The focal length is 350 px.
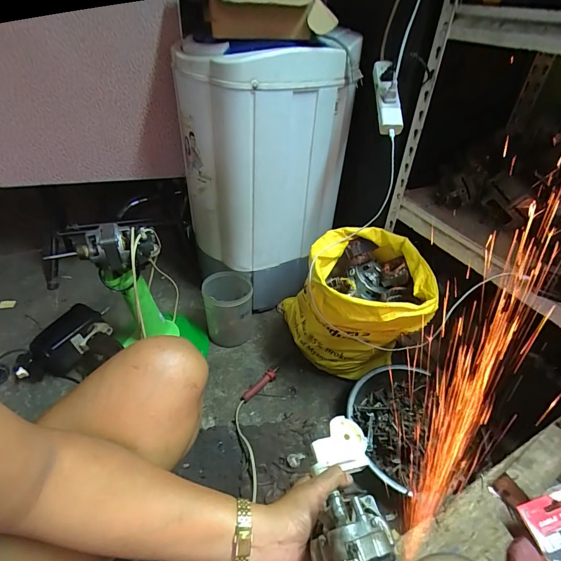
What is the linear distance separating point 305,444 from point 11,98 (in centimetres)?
109.4

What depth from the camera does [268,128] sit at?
2.641ft

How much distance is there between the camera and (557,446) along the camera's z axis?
0.46 meters

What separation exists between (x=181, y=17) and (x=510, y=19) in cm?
64.6

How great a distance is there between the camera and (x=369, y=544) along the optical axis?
294mm

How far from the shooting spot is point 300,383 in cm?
94.6

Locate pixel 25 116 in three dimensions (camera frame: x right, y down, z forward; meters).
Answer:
(-0.647, -0.418, 0.887)

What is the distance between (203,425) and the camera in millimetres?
840

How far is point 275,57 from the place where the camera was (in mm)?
627

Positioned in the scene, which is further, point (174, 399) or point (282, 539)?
point (174, 399)

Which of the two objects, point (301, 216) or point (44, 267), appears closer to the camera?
point (301, 216)

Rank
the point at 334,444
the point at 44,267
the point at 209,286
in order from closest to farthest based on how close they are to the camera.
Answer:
the point at 334,444
the point at 209,286
the point at 44,267

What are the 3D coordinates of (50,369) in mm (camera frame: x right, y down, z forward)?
(-580, 225, 880)

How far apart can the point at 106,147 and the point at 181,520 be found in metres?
0.98

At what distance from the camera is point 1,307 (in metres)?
1.08

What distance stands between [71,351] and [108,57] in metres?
0.71

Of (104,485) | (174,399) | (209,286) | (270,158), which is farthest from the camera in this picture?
(209,286)

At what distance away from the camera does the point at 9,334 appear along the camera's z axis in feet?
3.19

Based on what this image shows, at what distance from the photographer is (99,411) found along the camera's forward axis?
1.194 feet

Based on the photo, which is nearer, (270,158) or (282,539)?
(282,539)

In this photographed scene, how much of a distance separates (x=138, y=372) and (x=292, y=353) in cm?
66.5

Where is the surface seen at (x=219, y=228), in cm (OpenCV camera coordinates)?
(-18.4, -15.7, 105.2)

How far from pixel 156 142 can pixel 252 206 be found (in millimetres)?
335
